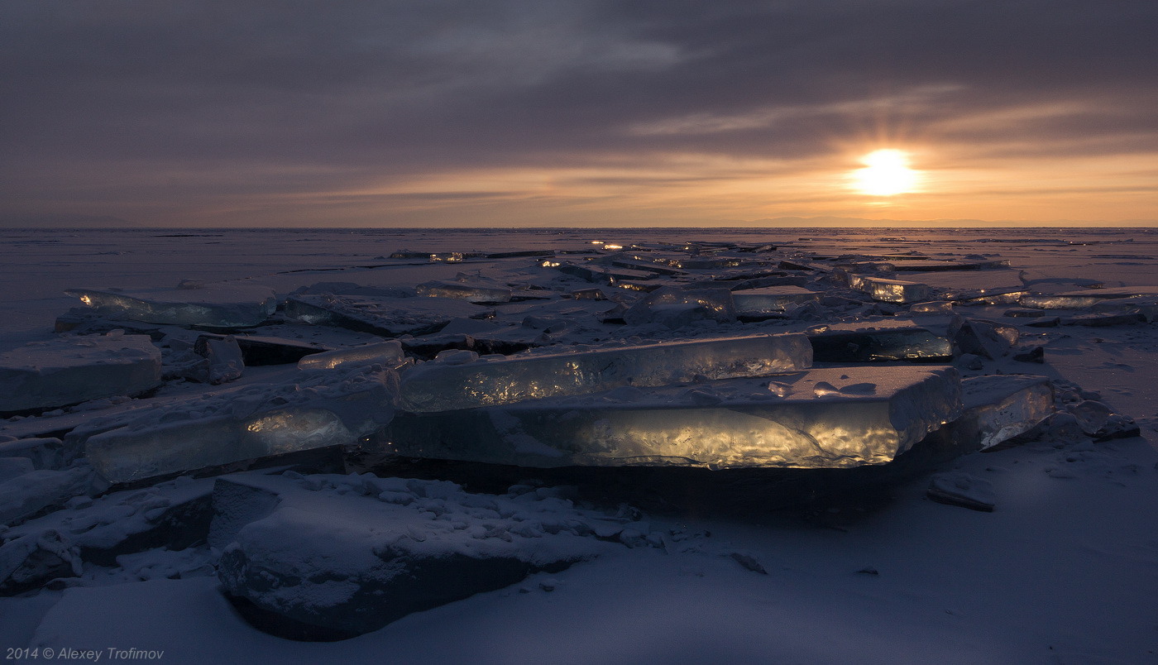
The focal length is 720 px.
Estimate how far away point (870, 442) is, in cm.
213.1
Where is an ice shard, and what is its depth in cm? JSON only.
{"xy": [702, 422], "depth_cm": 226.2}
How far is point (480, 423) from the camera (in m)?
2.563
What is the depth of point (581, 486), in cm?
250.5
